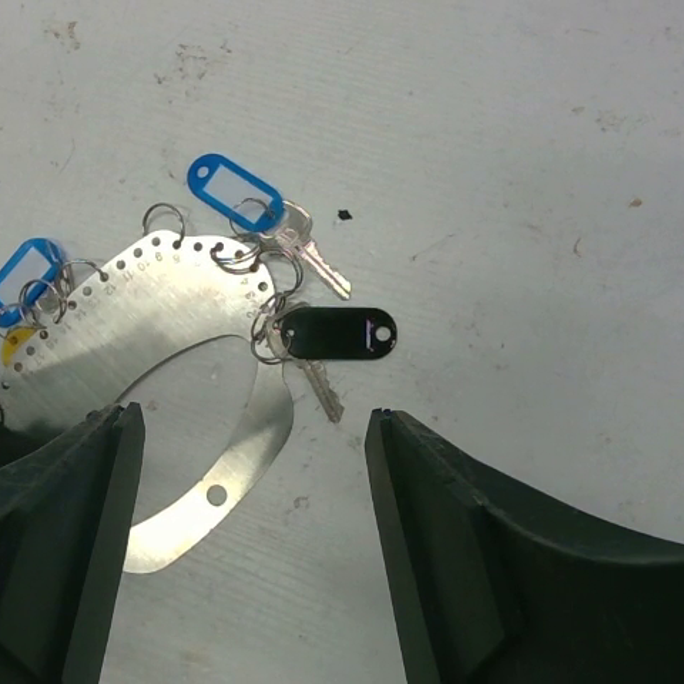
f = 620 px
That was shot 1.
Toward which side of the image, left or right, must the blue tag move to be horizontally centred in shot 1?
right

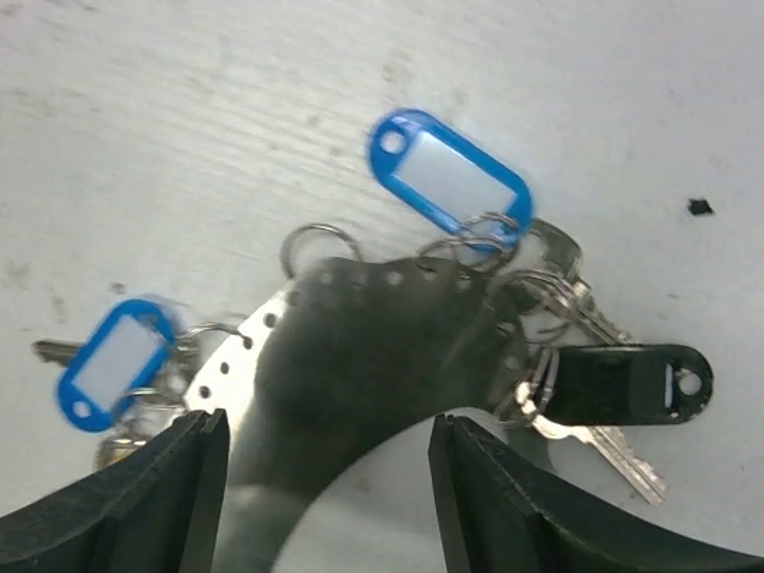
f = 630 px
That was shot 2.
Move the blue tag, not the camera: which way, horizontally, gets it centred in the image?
right

